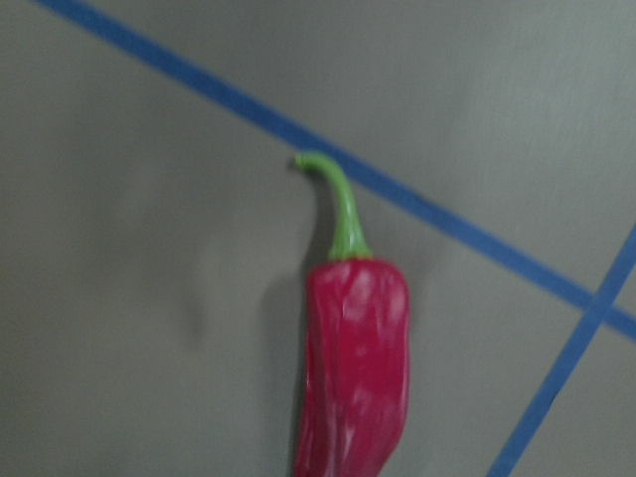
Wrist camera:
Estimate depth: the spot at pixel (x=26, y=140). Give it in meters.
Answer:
Around 0.192 m.
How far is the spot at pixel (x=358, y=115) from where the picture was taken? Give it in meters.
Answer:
0.198 m or so.
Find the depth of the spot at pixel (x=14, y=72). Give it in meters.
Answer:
About 0.190 m.
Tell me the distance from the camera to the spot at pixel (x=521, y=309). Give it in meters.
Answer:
It's about 0.209 m away.
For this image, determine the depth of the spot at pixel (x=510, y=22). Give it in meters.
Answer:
Roughly 0.198 m.
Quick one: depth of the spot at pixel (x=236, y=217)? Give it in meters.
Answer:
Maybe 0.199 m.
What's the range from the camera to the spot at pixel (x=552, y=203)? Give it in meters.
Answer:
The spot at pixel (x=552, y=203) sits about 0.205 m away.
